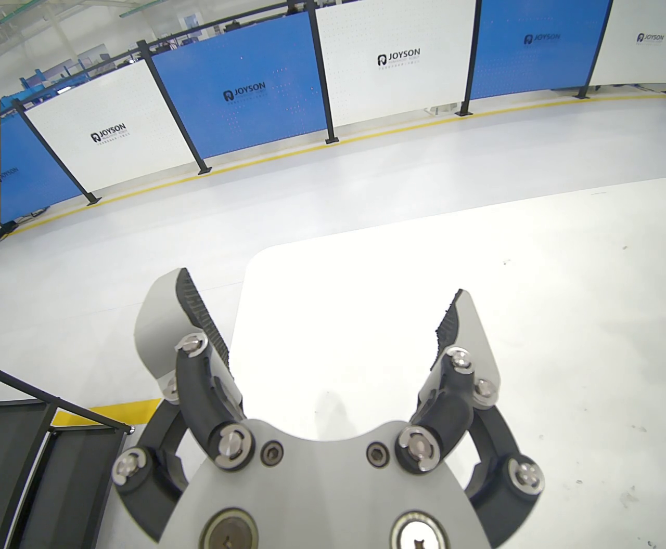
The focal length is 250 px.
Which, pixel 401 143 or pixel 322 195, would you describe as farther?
pixel 401 143

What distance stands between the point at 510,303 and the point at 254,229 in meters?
1.578

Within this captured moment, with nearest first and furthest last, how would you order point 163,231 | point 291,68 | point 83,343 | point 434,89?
point 83,343 → point 163,231 → point 291,68 → point 434,89

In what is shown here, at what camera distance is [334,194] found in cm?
181.8

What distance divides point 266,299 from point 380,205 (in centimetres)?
144.4

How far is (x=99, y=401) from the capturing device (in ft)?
3.426

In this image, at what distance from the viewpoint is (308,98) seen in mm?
2297

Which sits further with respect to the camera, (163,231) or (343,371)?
(163,231)

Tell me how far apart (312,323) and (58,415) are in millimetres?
1539

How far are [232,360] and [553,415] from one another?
0.340 metres

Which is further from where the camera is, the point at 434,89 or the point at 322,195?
the point at 434,89

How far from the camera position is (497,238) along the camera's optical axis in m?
0.369

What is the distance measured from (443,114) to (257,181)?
2.101 meters

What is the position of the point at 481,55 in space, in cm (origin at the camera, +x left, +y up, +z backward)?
(-143.7, 206.6, -210.4)

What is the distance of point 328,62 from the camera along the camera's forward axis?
6.944ft

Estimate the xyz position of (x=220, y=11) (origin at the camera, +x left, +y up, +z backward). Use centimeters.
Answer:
(92.9, 241.6, -203.5)

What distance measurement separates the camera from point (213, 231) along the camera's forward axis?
1.736 metres

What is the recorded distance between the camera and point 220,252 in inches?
61.13

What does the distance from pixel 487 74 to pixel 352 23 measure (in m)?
1.365

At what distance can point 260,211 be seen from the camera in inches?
71.49

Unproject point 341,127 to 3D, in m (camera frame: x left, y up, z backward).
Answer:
(-0.181, 1.623, -2.586)

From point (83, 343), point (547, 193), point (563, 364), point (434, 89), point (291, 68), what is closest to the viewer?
point (563, 364)

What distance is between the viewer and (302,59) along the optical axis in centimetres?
208.8
